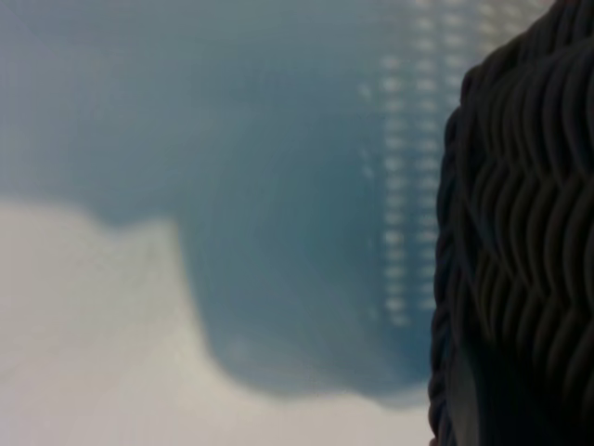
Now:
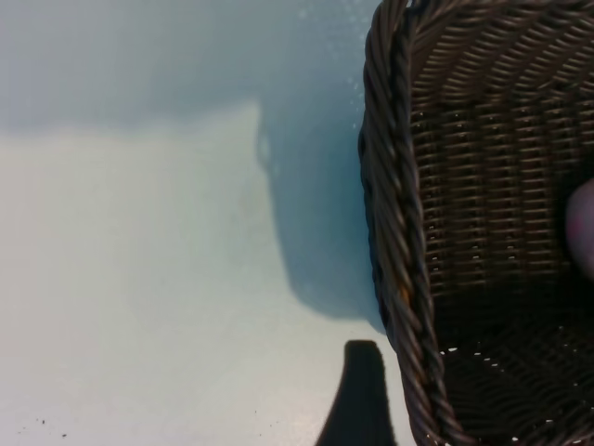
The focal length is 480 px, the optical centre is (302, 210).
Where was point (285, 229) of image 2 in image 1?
[273, 247]
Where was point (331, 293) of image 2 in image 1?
[329, 343]
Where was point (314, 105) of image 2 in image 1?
[336, 56]
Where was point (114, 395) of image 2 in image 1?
out of view
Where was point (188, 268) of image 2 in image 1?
[112, 305]
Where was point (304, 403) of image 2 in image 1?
out of view
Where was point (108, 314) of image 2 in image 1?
out of view
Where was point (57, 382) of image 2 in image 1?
out of view
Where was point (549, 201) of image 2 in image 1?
out of view
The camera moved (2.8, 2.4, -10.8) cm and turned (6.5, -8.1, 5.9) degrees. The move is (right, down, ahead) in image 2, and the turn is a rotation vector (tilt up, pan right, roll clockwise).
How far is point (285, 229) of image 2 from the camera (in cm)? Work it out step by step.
Match in image 1: (273, 247)
Lens distortion: small
With the camera's turn undone = (273, 247) rotated by (-6.5, 8.1, -5.9) degrees = (348, 302)
Parallax in y = 302 - 229 = 73 px
Pixels from centre = 302 - 210 = 92 px
Depth = (focal length · move down - pixels from centre · move ahead) / parallax = (480 · 2.4 - 92 · (-10.8)) / 73 = (1152 - (-993.6)) / 73 = 2145.6 / 73 = 29.4 cm
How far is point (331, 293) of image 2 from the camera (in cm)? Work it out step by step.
Match in image 1: (329, 343)
Lens distortion: small
With the camera's turn undone = (329, 343) rotated by (-6.5, 8.1, -5.9) degrees = (418, 400)
Parallax in y = 400 - 293 = 107 px
Pixels from centre = 400 - 210 = 190 px
Depth = (focal length · move down - pixels from centre · move ahead) / parallax = (480 · 2.4 - 190 · (-10.8)) / 107 = (1152 - (-2052)) / 107 = 3204 / 107 = 29.9 cm
